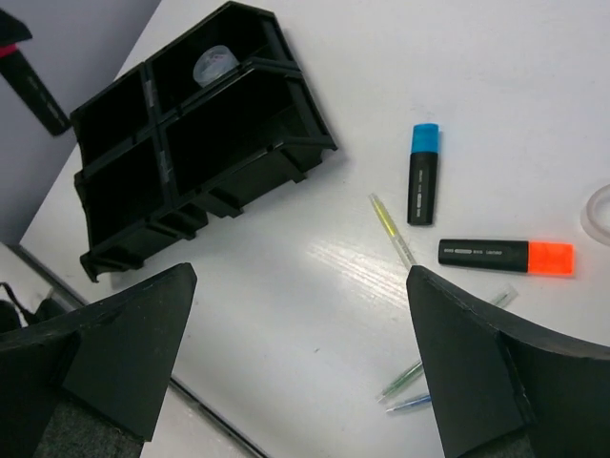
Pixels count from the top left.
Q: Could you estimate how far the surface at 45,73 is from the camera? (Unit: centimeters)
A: 60.3 cm
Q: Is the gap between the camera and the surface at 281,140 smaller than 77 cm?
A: Yes
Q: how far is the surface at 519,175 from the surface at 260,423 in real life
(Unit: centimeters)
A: 34.5 cm
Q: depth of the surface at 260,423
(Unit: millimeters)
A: 369 mm
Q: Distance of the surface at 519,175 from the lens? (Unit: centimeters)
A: 34.4 cm
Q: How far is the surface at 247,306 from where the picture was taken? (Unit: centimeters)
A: 41.4 cm
